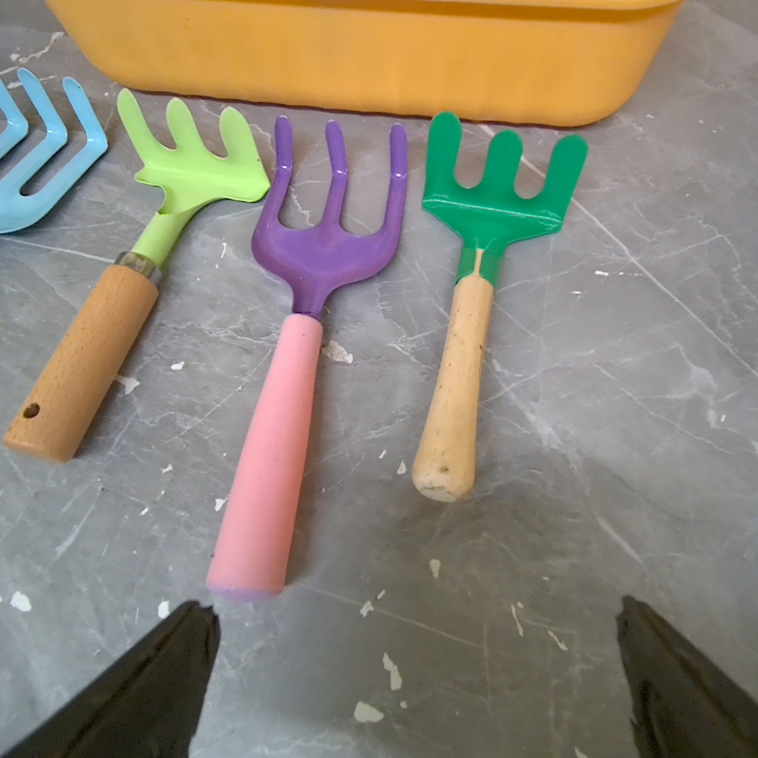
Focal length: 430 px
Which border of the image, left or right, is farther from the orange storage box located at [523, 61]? Left.
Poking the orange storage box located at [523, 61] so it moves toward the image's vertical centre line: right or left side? Right.
